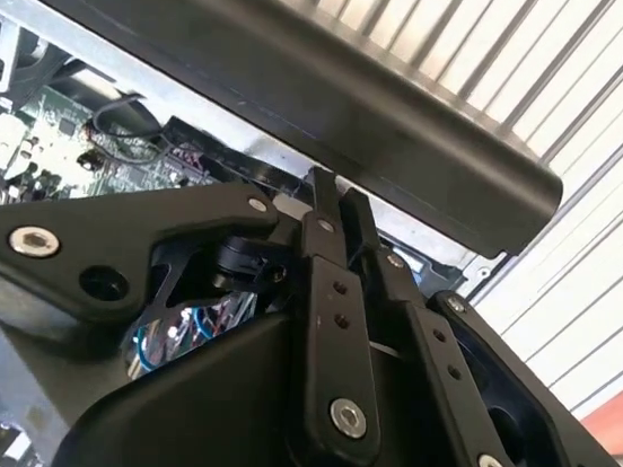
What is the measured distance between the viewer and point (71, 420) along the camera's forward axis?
0.202ft

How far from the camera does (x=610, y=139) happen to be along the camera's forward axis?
299 millimetres

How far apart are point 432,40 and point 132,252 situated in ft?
0.86

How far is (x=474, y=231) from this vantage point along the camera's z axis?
0.17m

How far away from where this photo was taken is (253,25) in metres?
0.14

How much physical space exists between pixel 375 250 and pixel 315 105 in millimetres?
53

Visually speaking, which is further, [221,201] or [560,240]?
[560,240]

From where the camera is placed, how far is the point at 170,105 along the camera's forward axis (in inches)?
6.13

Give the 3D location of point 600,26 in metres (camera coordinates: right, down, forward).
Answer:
(0.178, -0.127, 0.265)

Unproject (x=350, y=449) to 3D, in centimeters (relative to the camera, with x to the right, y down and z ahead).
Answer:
(0.5, 3.0, 6.2)

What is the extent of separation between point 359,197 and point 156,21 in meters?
0.09

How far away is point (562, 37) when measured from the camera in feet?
0.89

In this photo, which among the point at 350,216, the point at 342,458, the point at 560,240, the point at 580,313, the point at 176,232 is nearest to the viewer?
the point at 342,458

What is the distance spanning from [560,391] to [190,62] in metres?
0.44

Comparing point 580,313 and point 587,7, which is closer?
point 587,7

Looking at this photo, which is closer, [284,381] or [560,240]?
[284,381]

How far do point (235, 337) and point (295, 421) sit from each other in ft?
0.07

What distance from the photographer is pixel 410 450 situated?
0.244 feet

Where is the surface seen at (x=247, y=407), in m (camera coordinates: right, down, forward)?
(-0.010, 0.027, 0.069)

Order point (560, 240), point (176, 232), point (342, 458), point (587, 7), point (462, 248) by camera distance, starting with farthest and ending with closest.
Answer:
1. point (560, 240)
2. point (587, 7)
3. point (462, 248)
4. point (176, 232)
5. point (342, 458)

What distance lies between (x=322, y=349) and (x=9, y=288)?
0.158 ft

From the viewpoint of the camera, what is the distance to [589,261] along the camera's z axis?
1.134ft

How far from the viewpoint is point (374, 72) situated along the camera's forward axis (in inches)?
5.60
